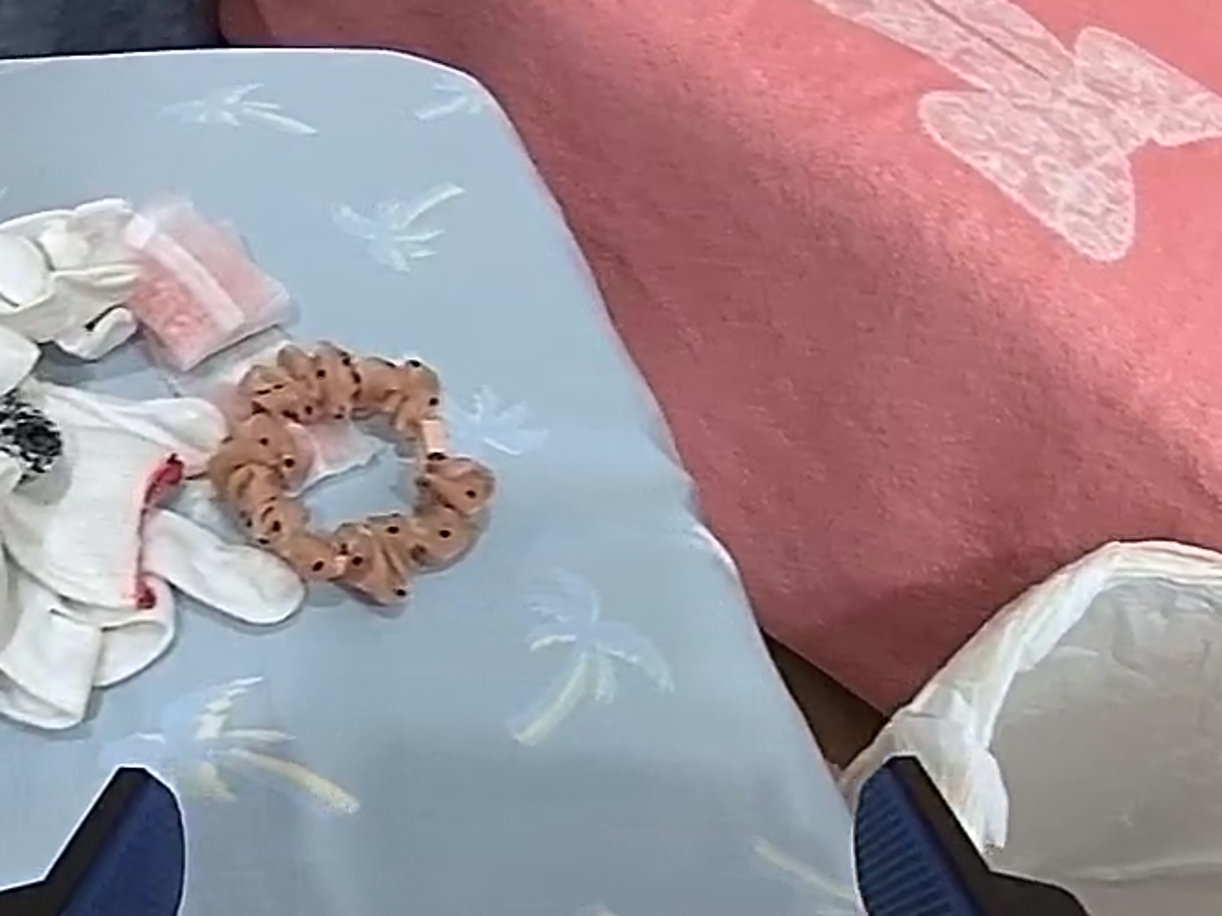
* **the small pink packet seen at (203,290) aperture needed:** 37 mm.
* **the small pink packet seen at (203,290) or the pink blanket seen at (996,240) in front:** The small pink packet.
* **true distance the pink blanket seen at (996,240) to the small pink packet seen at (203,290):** 282 mm.
